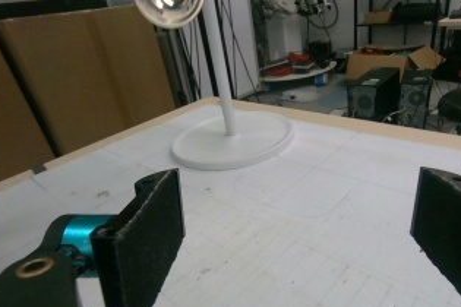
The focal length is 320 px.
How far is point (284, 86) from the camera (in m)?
3.141
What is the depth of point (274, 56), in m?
3.275
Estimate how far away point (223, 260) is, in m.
0.305
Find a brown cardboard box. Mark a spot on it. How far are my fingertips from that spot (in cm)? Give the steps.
Where the fingertips would meet: at (289, 199), depth ≈ 11.2 cm
Brown cardboard box: at (85, 54), depth ≈ 158.1 cm
Forward = object depth - fingertip depth = 158.1 - 11.2 = 146.9 cm
Right of the fingertips ≈ -90.3 cm
Down from the fingertips ≈ -61.7 cm
Total distance = √(forward² + right² + down²) = √(146.9² + (-90.3)² + (-61.7)²) = 183.1 cm
